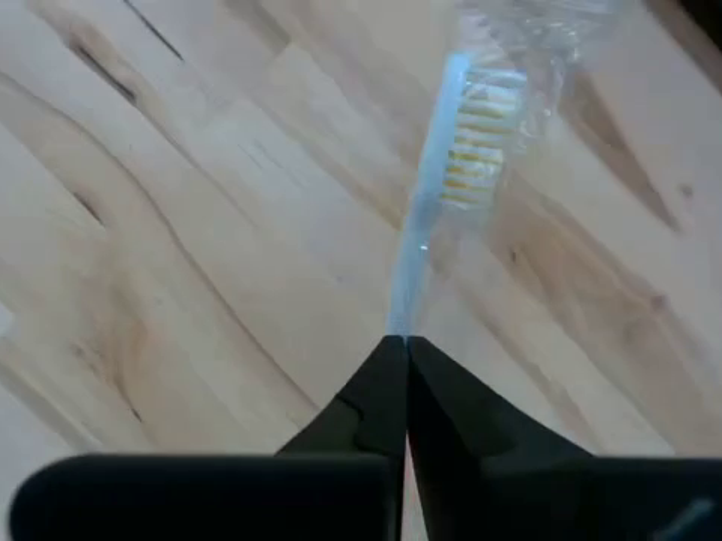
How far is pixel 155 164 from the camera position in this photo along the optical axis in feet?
0.524

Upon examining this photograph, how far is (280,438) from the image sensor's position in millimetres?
167

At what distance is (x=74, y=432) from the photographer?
167 millimetres

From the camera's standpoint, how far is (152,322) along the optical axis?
0.164 meters

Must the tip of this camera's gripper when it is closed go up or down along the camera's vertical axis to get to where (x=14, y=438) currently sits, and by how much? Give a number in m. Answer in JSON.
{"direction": "down", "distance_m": 0.039}

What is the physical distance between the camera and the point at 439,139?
0.158m

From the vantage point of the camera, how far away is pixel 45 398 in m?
0.167

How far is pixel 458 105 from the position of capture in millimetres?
157

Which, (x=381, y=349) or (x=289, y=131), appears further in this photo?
(x=289, y=131)

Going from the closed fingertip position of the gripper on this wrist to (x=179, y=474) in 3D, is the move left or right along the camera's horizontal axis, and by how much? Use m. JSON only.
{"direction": "left", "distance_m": 0.023}

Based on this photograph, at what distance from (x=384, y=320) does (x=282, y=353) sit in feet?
0.119

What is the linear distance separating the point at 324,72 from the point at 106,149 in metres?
0.076

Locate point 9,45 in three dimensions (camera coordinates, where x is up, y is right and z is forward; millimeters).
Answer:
(73, -114, 157)

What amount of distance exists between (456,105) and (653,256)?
82mm

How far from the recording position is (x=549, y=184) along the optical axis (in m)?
0.160

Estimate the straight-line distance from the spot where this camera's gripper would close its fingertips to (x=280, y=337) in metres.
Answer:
0.067

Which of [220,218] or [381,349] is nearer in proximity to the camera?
[381,349]

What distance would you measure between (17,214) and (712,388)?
242 millimetres

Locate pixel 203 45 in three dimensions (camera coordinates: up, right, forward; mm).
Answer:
(72, -51, 157)

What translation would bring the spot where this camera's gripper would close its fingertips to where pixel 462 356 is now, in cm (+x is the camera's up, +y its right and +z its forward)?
(-1.0, 2.4, 5.6)

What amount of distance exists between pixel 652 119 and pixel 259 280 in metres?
0.138

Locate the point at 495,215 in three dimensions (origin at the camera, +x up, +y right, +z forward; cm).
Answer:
(1.8, 4.4, 16.1)

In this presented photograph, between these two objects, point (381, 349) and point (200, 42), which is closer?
point (381, 349)

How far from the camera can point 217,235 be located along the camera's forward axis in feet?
0.530

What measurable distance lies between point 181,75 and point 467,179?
0.099m
